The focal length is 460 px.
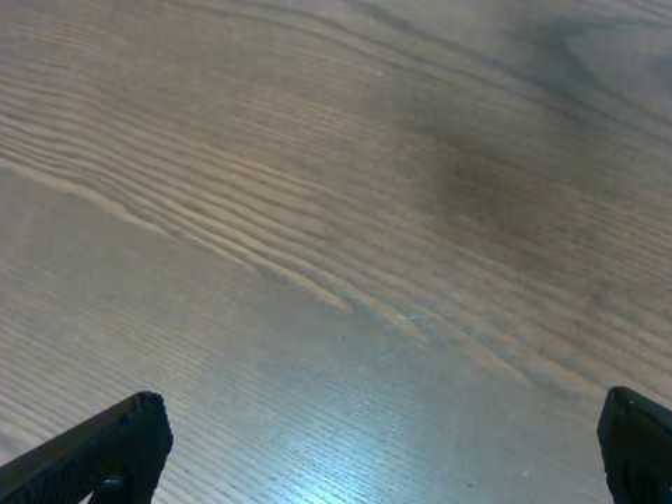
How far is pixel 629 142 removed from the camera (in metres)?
0.312

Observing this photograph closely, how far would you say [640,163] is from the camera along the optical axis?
1.008ft

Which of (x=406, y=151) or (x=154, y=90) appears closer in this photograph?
(x=406, y=151)

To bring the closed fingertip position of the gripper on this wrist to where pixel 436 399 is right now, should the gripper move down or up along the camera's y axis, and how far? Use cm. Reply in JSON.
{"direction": "down", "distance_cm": 6.8}

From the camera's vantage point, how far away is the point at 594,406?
0.285 meters

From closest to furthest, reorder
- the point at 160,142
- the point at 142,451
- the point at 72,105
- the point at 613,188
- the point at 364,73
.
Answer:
the point at 142,451 < the point at 613,188 < the point at 364,73 < the point at 160,142 < the point at 72,105

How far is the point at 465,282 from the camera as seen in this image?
31.8 cm

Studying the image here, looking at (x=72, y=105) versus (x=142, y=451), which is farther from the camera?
(x=72, y=105)

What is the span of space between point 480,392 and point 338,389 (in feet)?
0.325

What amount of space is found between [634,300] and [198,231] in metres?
0.324

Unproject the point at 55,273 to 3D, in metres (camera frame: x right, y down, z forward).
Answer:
(-0.227, 0.018, 0.386)

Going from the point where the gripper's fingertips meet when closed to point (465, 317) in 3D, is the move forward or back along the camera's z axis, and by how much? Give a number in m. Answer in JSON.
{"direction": "forward", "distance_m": 0.218}

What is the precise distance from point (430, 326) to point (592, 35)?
0.838 ft

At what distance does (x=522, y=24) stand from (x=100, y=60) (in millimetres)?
363

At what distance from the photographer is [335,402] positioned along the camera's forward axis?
0.321m

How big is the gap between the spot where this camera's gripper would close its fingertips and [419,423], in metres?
0.233

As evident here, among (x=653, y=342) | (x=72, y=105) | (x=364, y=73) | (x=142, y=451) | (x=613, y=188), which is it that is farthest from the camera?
(x=72, y=105)

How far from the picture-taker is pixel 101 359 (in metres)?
0.364

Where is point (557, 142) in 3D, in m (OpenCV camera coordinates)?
(0.164, -0.081, 0.322)

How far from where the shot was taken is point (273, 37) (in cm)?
38.7

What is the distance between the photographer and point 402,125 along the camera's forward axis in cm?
34.9

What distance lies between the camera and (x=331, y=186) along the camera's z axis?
352mm

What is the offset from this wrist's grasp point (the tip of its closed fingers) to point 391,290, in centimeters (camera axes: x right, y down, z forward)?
(3.4, -0.6, 23.2)

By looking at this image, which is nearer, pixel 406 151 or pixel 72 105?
pixel 406 151

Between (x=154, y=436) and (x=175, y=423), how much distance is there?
0.886ft

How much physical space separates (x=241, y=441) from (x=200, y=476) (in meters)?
0.038

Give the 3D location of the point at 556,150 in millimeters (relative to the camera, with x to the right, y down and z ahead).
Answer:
(162, -75, 321)
